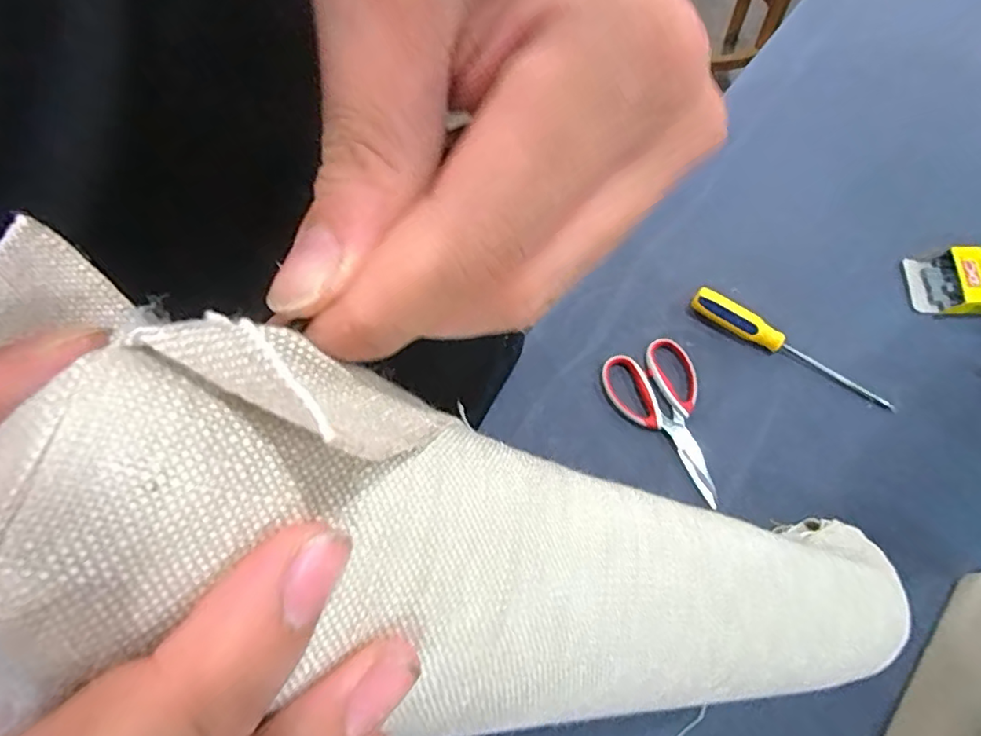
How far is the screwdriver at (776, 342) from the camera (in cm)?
66.7
